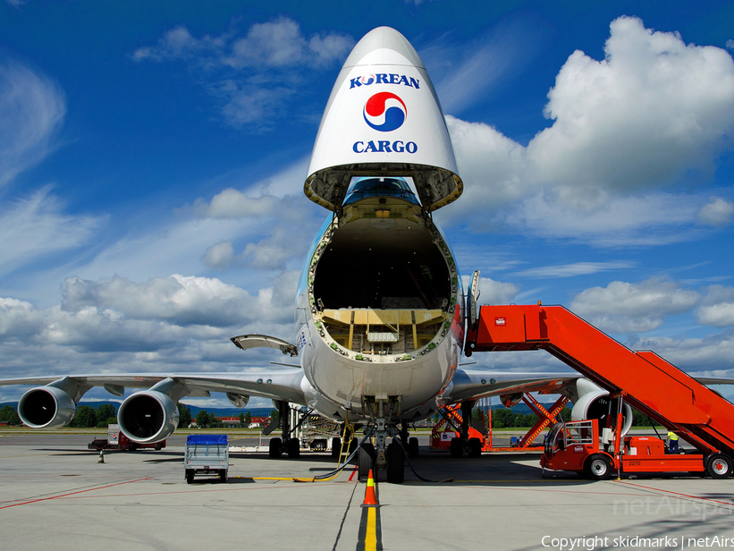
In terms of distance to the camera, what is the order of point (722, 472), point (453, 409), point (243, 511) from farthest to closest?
1. point (453, 409)
2. point (722, 472)
3. point (243, 511)

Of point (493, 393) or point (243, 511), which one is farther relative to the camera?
point (493, 393)

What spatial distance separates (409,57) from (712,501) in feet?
26.8

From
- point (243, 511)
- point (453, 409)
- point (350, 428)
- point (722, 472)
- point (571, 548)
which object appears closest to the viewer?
point (571, 548)

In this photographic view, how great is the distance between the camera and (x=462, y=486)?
10.9m

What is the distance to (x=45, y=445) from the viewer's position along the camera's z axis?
31131mm

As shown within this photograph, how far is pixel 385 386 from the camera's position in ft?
33.3

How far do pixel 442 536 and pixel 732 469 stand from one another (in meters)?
9.66

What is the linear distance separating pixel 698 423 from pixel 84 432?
64.7 metres

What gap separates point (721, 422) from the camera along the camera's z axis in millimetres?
12548

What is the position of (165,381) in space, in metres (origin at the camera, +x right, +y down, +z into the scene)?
(-5.73, 3.02, 17.00)

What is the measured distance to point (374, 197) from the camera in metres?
10.0

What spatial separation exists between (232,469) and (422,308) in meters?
6.26

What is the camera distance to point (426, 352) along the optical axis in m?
9.70

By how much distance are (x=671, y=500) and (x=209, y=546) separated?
6869 millimetres

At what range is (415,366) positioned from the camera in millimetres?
9796

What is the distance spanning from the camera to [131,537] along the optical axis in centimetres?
601

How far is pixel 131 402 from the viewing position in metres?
16.1

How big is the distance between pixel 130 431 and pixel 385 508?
34.6 feet

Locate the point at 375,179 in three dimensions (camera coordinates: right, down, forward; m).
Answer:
(0.14, -1.70, 10.51)

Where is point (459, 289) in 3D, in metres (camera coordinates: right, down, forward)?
(1.66, 0.25, 10.60)

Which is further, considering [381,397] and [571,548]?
[381,397]
